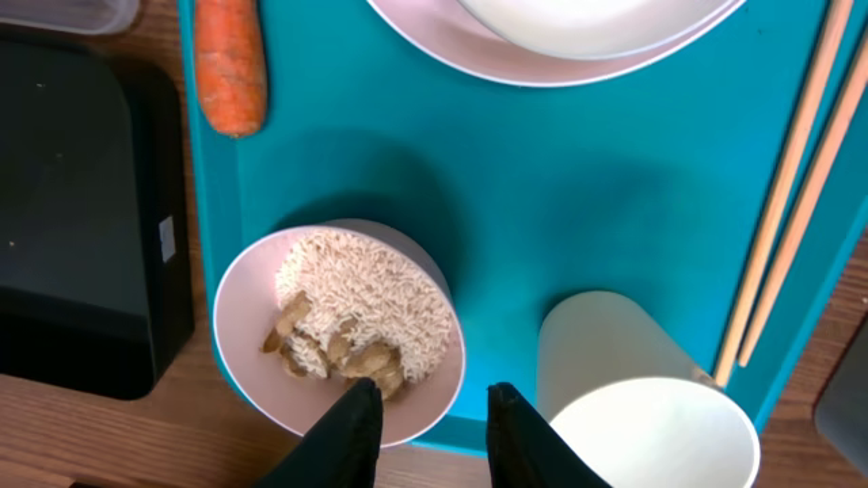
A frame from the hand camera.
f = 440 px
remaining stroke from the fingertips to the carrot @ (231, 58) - 13 cm
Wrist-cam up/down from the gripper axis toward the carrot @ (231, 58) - Up
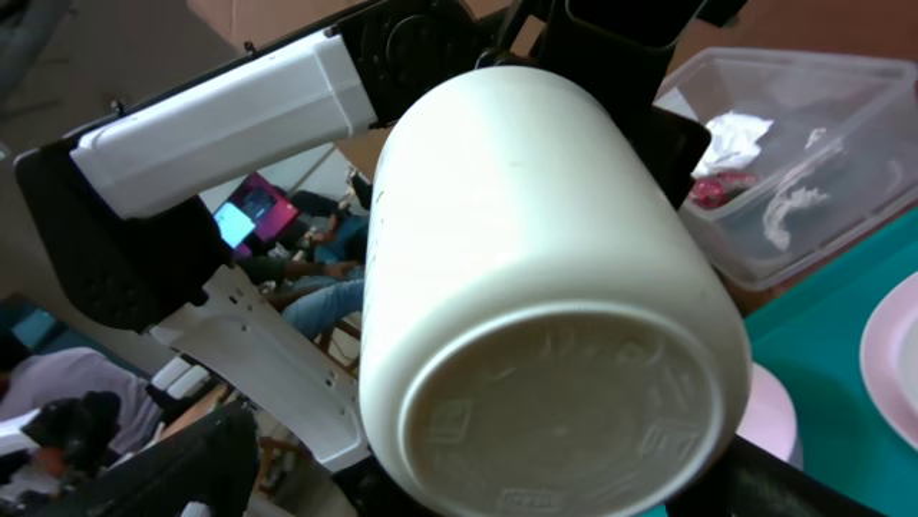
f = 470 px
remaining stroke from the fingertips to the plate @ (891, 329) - 20 cm
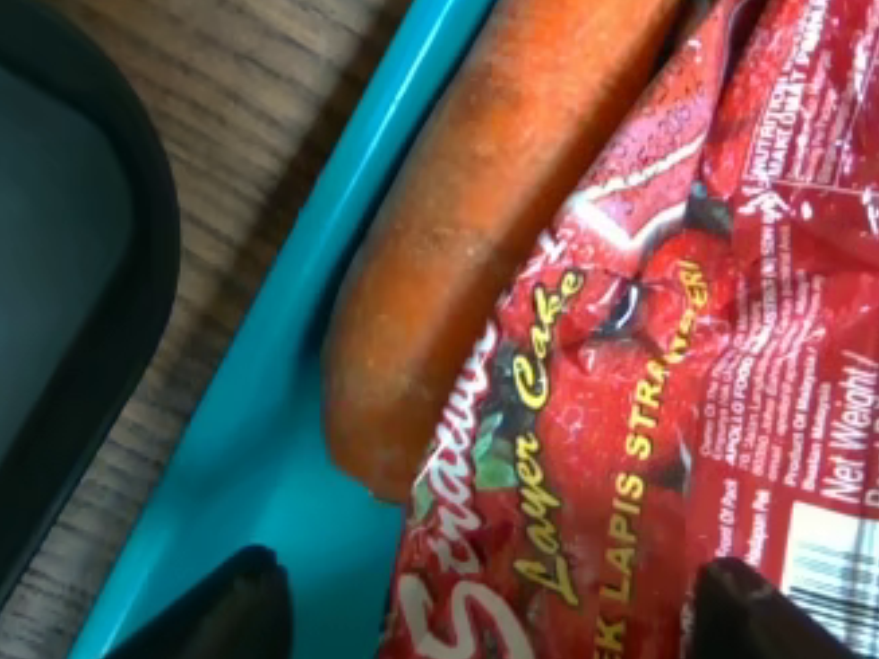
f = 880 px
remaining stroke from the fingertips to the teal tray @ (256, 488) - 3 cm
